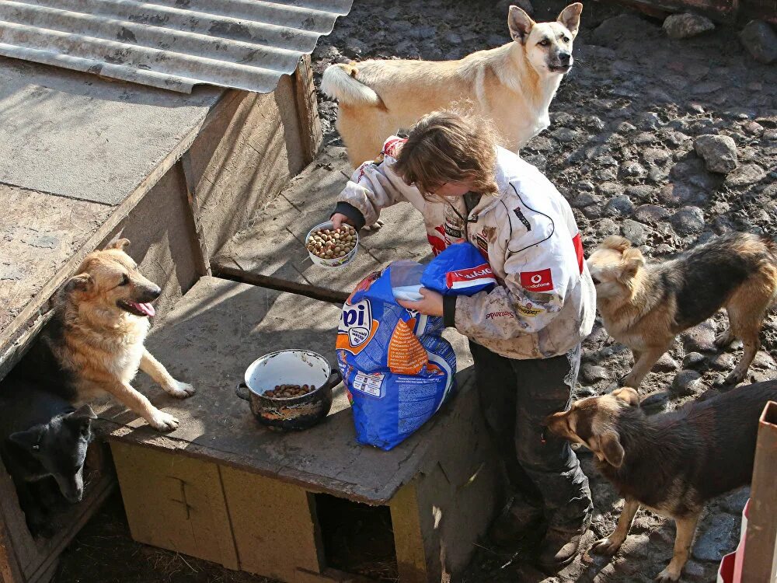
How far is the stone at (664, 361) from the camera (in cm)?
594.5
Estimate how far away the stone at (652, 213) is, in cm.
701.6
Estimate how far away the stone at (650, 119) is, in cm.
793.0
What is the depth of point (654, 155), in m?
7.559
